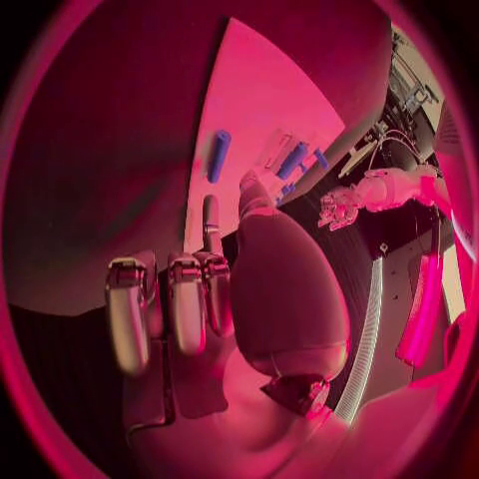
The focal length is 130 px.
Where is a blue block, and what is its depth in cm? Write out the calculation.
Pixel: (222, 140)
Endpoints: (209, 181), (225, 130)
Size in pixels = √((225 - 209)² + (181 - 130)²) = 53 px
Actual size ≈ 4.9 cm
Depth = focal length × actual size / size in pixels = 130 × 4.9 / 53 = 12.0 cm
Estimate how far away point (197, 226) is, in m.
0.25
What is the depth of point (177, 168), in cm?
12.4
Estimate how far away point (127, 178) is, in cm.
9.1
